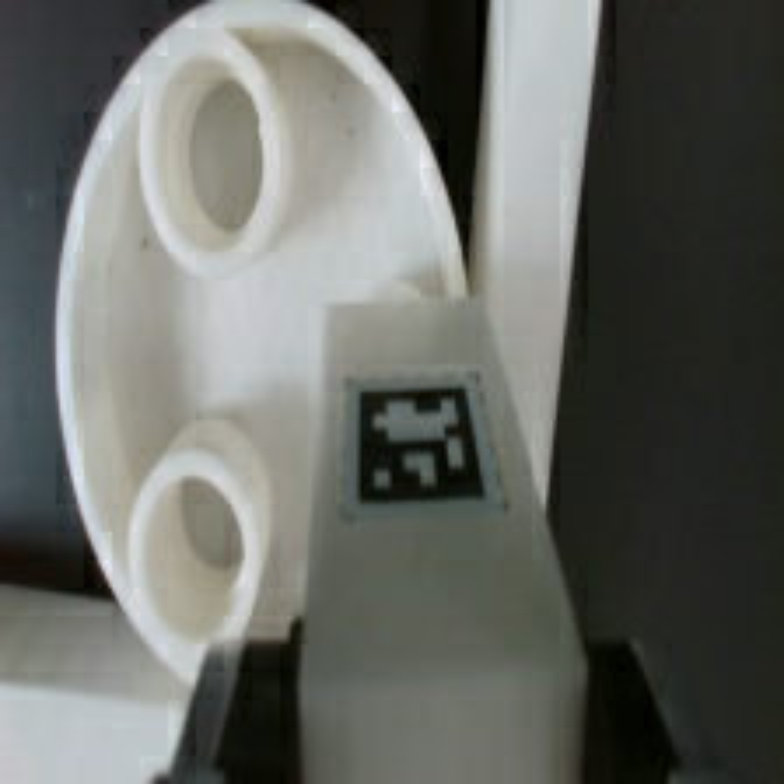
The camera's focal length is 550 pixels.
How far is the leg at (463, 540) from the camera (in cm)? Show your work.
Real size ≈ 3.2 cm
Edge pixels: (313, 540), (551, 540)
Size in the image = 551 − 313 = 238 px
Distance = focal length × real size / size in the image = 550 × 3.2 / 238 = 7.4 cm
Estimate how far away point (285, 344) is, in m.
0.162
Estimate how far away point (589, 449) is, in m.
0.174
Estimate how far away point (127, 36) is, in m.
0.151
